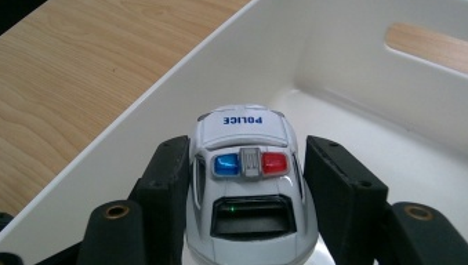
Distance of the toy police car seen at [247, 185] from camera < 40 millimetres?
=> no
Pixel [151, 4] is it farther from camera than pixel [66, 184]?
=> yes
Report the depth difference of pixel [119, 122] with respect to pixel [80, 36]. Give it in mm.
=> about -191 millimetres
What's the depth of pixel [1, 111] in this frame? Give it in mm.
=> about 278 millimetres
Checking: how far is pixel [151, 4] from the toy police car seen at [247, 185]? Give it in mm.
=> about 328 millimetres
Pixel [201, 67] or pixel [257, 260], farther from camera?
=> pixel [201, 67]
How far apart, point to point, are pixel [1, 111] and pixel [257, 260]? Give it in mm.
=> about 312 millimetres
